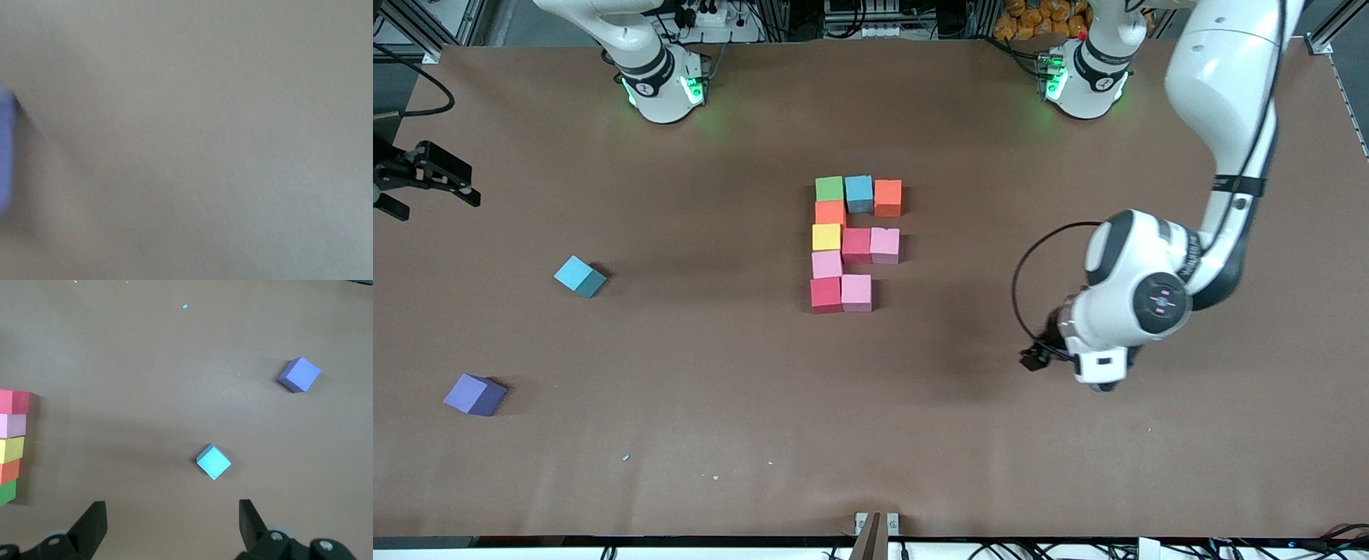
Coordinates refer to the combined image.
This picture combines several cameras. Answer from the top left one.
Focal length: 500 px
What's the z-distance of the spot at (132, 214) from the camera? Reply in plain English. The distance from the camera to the spot at (132, 214) is 0.278 meters.
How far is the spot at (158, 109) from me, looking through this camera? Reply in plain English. The distance between the lens and the spot at (158, 109) is 0.270 meters.
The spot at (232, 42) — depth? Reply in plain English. The scene depth at the spot at (232, 42) is 0.270 meters.
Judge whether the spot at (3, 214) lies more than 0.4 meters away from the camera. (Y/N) N
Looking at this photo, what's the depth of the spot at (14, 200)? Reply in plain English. Relative to the camera, the spot at (14, 200) sits at a depth of 0.268 meters.
